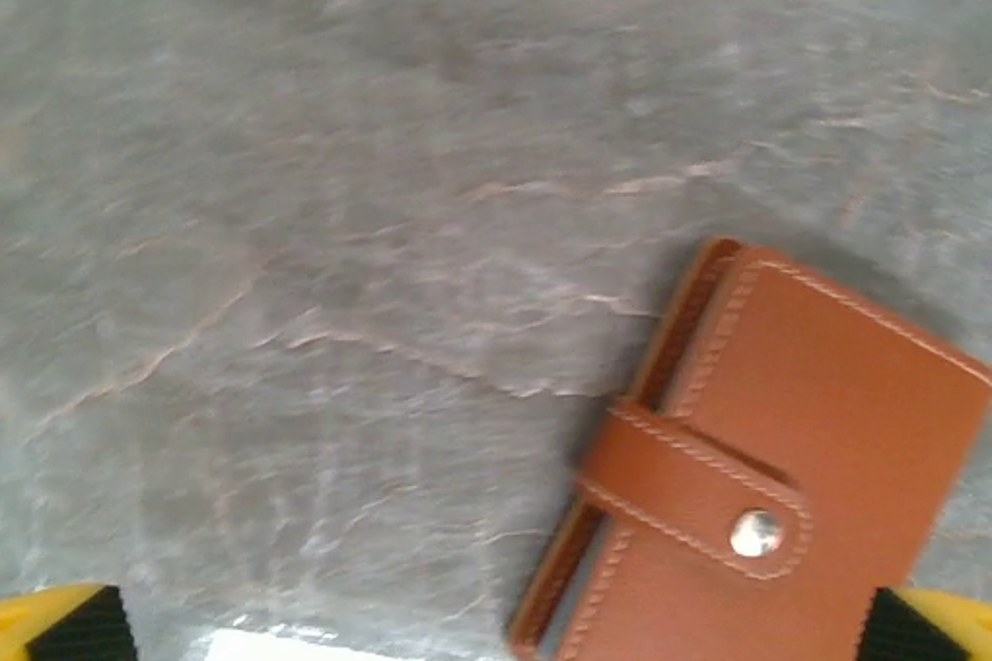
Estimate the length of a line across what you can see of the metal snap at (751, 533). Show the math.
True span ≈ 1.0 cm
Edges: (732, 533), (782, 533)
Apparent span = 782 - 732 = 50 px
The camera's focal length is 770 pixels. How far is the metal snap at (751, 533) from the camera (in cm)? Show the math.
Depth = focal length * true span / apparent span = 770 * 1.0 / 50 = 15.4 cm
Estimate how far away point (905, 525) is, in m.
0.17
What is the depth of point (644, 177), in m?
0.17
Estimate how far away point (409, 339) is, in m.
0.16
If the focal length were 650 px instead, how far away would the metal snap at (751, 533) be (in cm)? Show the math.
Depth = focal length * true span / apparent span = 650 * 1.0 / 50 = 13.0 cm
